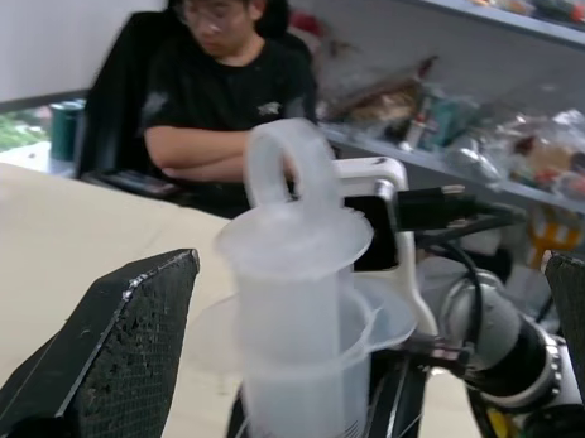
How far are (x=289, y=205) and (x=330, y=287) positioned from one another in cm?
2.6

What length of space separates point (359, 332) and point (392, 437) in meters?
0.04

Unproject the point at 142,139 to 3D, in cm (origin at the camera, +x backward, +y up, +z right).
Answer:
(-112.6, 17.6, -33.0)

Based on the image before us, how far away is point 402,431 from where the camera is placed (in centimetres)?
14.7

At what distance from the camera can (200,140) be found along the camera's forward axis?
105.9 cm

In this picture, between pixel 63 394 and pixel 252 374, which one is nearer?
pixel 63 394

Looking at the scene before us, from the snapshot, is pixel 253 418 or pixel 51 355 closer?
pixel 51 355

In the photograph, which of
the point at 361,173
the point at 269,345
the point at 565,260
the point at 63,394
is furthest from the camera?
the point at 361,173

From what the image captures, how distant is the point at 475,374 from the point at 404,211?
17.5 centimetres

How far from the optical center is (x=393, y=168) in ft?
0.69

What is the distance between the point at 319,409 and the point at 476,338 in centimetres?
19.2

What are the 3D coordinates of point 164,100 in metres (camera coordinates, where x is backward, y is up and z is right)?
(-1.088, 0.254, -0.271)

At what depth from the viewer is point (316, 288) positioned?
0.12 metres

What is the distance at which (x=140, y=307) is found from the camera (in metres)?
0.08

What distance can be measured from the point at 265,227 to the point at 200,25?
992 millimetres

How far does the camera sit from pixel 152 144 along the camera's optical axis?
106.8 centimetres

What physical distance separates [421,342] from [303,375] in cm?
7.0

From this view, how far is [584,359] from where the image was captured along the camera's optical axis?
0.09 metres

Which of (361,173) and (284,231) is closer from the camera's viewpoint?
(284,231)

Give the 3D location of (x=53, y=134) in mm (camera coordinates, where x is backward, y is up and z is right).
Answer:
(-1239, 205, -574)

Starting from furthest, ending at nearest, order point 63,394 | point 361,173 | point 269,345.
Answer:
point 361,173 → point 269,345 → point 63,394

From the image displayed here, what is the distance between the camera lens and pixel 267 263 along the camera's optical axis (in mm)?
124

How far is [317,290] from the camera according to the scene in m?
0.12
